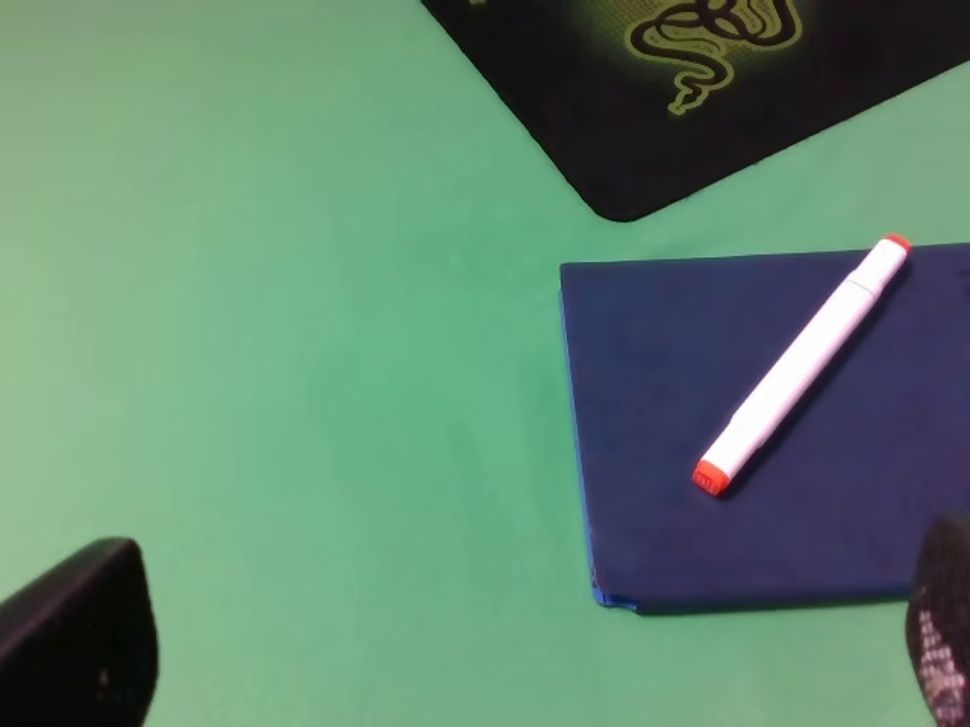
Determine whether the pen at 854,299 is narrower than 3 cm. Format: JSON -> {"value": true}
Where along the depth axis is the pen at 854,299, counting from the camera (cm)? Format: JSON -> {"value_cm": 39.9}
